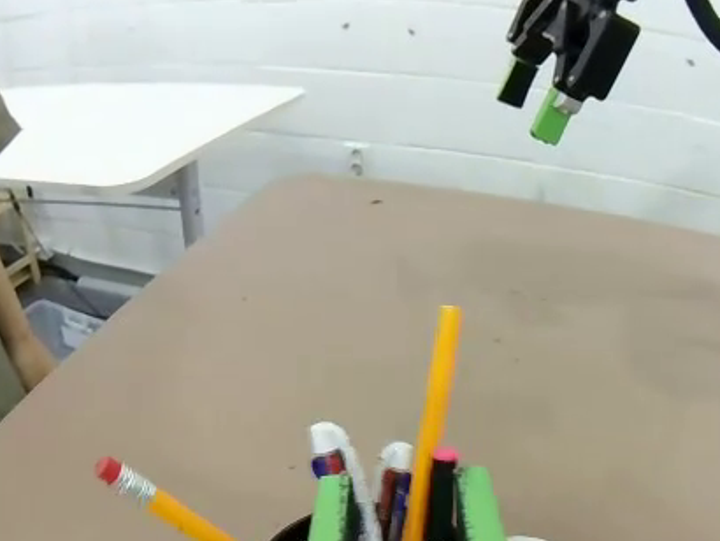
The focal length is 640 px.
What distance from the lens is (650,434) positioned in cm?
37.1

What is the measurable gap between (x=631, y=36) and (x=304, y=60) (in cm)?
139.6

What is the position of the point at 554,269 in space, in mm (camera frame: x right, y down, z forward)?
(176, -3, 563)

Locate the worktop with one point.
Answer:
(661, 360)

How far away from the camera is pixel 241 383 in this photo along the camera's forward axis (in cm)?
41.5

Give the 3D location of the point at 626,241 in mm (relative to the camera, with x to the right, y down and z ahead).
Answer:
(276, -34, 624)

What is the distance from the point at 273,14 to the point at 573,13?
4.504 feet

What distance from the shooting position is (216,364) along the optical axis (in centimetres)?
43.2

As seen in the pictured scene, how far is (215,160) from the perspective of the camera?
1.893m

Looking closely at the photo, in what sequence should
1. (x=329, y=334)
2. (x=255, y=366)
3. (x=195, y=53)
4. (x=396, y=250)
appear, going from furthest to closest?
(x=195, y=53) > (x=396, y=250) > (x=329, y=334) > (x=255, y=366)

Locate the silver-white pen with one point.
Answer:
(362, 487)

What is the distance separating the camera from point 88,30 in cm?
181.5

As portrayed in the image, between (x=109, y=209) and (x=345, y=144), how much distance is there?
3.185 feet

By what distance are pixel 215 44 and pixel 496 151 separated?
0.837m

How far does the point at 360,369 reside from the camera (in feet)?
1.406

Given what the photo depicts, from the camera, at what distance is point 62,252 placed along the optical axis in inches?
92.81

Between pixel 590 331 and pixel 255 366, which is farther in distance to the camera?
pixel 590 331

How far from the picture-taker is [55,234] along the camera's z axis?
2.339 m

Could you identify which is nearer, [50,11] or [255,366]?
[255,366]
